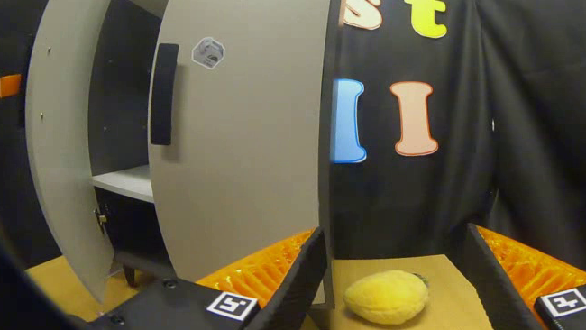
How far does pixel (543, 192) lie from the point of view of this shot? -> Around 65.4 centimeters
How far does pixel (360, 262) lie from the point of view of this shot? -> Around 95.5 centimeters
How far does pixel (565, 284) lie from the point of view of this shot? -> Around 6.7 centimeters
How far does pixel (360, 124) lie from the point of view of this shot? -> Around 93.1 centimeters
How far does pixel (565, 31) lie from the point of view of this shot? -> Around 44.6 centimeters
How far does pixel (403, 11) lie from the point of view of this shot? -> Around 88.1 centimeters
